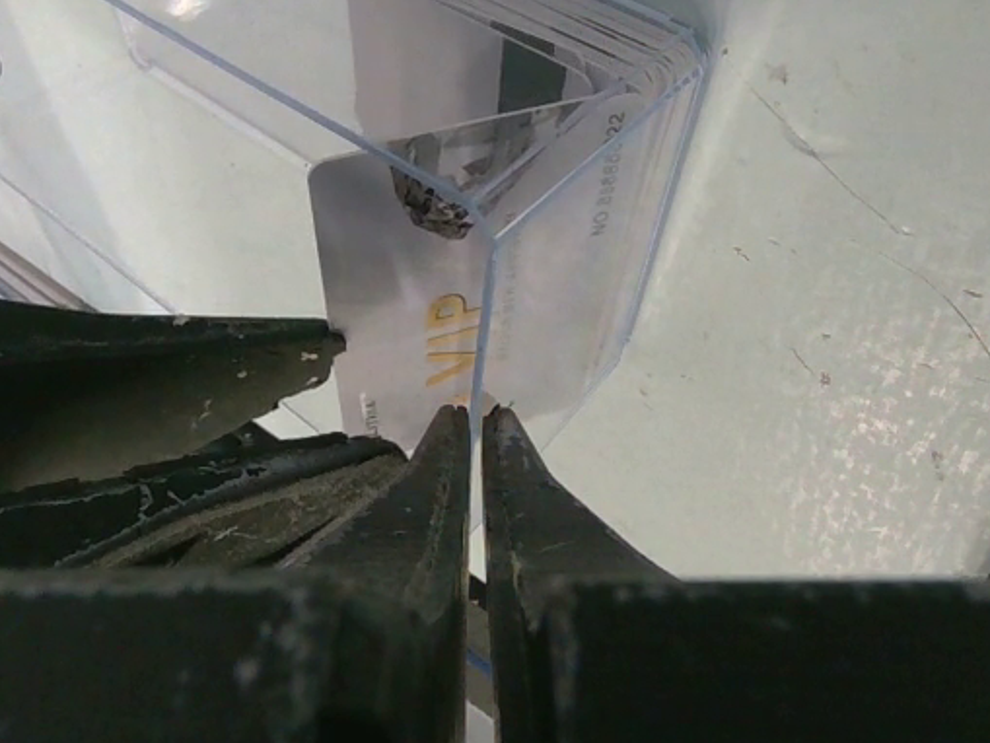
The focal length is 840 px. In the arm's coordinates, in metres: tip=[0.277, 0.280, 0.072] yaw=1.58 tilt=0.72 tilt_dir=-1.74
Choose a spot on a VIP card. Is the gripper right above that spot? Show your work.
VIP card: pixel (419, 339)
Spot straight below the gripper: (563, 342)
Error right in the image ≈ -0.012 m
Error up in the image ≈ 0.014 m
Image right, in the arm's axes = (cos(yaw), sin(yaw)) = (cos(1.58), sin(1.58)) = (-0.009, 1.000)
Image up, in the arm's axes = (-sin(yaw), cos(yaw)) = (-1.000, -0.009)
Move = error right · image right + error up · image up = -0.012 · (-0.009, 1.000) + 0.014 · (-1.000, -0.009) = (-0.014, -0.012) m
New position = tip + move = (0.277, 0.280) + (-0.014, -0.012) = (0.263, 0.268) m
Length of the move = √((-0.014)² + (-0.012)²) = 0.018 m
Lined up (within 0.02 m)? 0.018 < 0.02, so yes
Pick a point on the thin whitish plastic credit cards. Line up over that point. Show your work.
Thin whitish plastic credit cards: pixel (563, 37)
Spot straight below the gripper: (563, 342)
Error right in the image ≈ -0.012 m
Error up in the image ≈ 0.055 m
Image right, in the arm's axes = (cos(yaw), sin(yaw)) = (cos(1.58), sin(1.58)) = (-0.009, 1.000)
Image up, in the arm's axes = (-sin(yaw), cos(yaw)) = (-1.000, -0.009)
Move = error right · image right + error up · image up = -0.012 · (-0.009, 1.000) + 0.055 · (-1.000, -0.009) = (-0.055, -0.012) m
New position = tip + move = (0.277, 0.280) + (-0.055, -0.012) = (0.222, 0.268) m
Length of the move = √((-0.055)² + (-0.012)²) = 0.056 m
Lined up before moving (within 0.02 m)? 0.056 ≥ 0.02, so no
